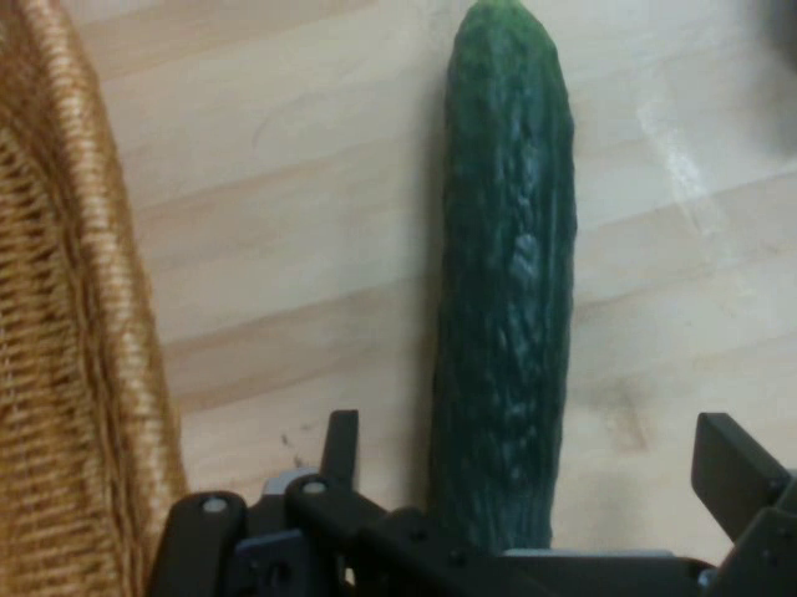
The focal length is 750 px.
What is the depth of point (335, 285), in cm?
24.8
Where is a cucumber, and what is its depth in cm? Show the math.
Pixel: (504, 310)
Edge pixels: (443, 273), (572, 279)
Apparent size = √((572 − 443)² + (279 − 273)²) = 129 px
Real size ≈ 3.7 cm
Depth = focal length × real size ÷ apparent size = 750 × 3.7 ÷ 129 = 21.5 cm
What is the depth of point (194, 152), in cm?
25.8
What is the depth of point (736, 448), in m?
0.149
